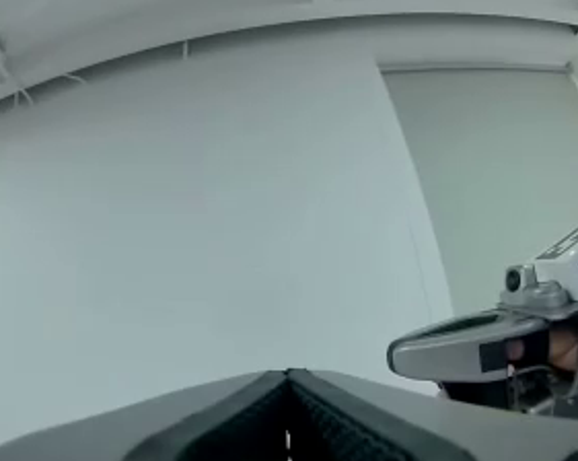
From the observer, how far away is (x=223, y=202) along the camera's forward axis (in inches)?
48.58

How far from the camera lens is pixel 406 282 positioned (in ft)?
3.692

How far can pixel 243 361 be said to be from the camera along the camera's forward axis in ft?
3.495

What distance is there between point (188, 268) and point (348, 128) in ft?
2.940

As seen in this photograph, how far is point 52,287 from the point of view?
116.2 cm

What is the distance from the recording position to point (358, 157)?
1270 mm

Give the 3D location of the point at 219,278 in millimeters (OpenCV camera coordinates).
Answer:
(-263, 185, 1152)

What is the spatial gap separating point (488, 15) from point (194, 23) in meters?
1.699

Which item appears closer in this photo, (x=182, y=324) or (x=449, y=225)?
(x=182, y=324)

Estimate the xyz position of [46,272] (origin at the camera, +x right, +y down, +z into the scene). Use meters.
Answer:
(-1.090, 0.206, 1.182)

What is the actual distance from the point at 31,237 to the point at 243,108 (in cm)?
120.1

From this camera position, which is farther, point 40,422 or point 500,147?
point 500,147

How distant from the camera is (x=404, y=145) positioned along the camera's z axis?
1.286 meters

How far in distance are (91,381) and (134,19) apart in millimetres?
1760

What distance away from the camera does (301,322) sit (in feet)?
3.600

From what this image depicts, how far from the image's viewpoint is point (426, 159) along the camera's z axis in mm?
1427

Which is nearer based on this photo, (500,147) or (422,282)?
(422,282)

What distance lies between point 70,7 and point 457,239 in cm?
225.7

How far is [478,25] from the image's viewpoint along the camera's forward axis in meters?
1.451

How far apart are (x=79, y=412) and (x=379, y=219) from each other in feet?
4.695

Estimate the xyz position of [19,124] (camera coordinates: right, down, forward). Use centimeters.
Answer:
(-161.1, -61.5, 143.1)
